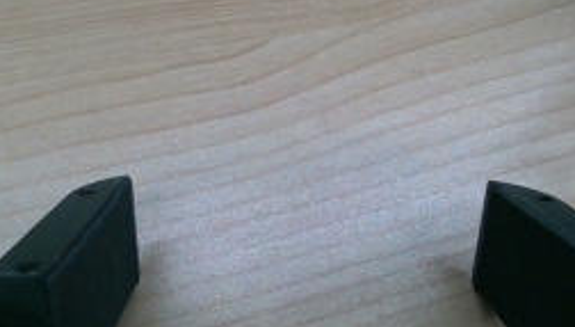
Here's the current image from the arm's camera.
further back: point <76, 238> or point <117, 136>: point <117, 136>
which nearer point <482, 280> or point <188, 92>: point <482, 280>
point <489, 216> depth estimate (centimeters): 9
lens-to-point <318, 286> distance (centimeters): 11
depth at point <334, 101> (centimeters): 13
